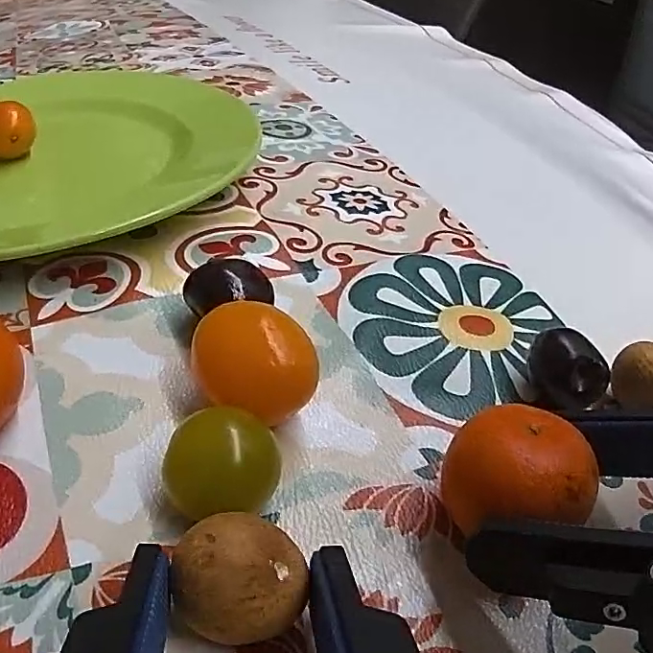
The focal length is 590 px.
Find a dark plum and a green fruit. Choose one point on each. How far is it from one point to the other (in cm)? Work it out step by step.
Dark plum: at (228, 287), depth ≈ 17.2 cm
Green fruit: at (221, 462), depth ≈ 12.9 cm
Difference across the image ≈ 4.8 cm
Depth difference = 17.2 - 12.9 = 4.3 cm
Total distance = sqrt(difference across the image^2 + depth difference^2) = sqrt(4.8^2 + 4.3^2) = 6.4 cm
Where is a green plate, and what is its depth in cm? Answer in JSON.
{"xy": [129, 165], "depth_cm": 25.6}
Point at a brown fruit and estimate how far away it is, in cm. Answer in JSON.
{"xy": [240, 577], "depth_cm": 10.7}
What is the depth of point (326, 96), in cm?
35.3
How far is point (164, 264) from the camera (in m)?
0.21
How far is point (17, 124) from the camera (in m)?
0.25
